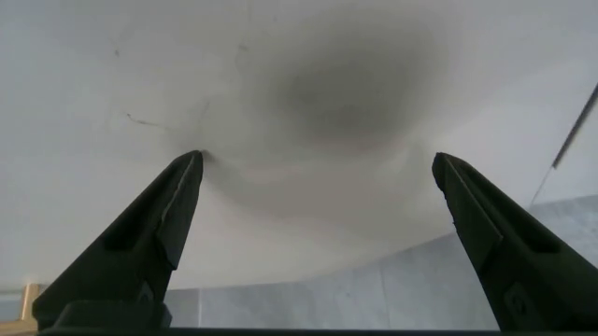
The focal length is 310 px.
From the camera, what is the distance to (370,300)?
0.644 metres

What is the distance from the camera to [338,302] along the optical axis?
0.678 meters

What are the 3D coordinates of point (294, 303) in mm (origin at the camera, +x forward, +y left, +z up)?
(731, 10, -331)

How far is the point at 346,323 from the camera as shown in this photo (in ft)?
2.174

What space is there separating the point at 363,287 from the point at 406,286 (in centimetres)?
9.4

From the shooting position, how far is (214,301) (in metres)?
0.836

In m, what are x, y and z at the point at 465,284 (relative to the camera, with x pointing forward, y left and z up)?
(0.563, -0.309, -0.219)

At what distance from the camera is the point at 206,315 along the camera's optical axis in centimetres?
84.3

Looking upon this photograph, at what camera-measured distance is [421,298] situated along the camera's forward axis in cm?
59.4

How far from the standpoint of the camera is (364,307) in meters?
0.646

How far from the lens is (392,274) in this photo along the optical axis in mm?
638

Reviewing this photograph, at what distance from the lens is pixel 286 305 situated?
29.19 inches

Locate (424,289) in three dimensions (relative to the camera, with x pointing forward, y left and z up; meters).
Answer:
(0.597, -0.246, -0.243)

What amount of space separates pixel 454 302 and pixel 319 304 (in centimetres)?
28.5
